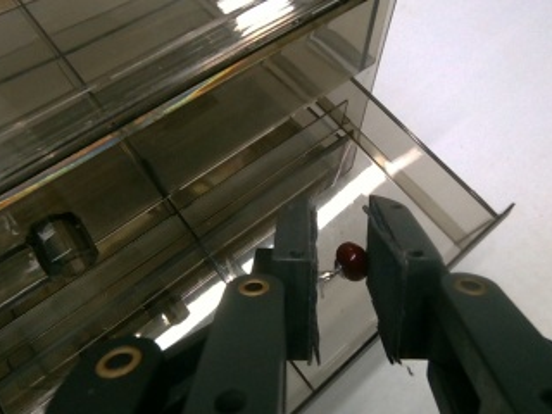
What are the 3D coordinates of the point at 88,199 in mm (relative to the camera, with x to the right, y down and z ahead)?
(-40, -2, 83)

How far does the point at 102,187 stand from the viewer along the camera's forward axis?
3.31 inches

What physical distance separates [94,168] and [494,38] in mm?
248

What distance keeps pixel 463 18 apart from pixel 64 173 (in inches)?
10.07

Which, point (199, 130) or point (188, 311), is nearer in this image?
point (199, 130)

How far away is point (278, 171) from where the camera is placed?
0.464 ft

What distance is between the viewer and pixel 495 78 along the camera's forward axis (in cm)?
21.1

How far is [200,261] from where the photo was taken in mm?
154

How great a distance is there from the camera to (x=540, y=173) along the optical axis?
183 millimetres

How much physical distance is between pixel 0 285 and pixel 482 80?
0.780ft

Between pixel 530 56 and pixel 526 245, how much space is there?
5.08 inches

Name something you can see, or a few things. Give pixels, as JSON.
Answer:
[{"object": "small dark red bead", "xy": [351, 259]}]

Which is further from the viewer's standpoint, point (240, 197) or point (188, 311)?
point (188, 311)

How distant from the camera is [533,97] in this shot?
204mm

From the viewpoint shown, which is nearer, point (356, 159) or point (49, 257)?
point (49, 257)

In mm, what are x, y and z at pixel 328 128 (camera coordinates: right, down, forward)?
(20, -30, 141)

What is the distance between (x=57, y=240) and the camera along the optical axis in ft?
0.26

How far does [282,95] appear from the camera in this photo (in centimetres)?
10.3
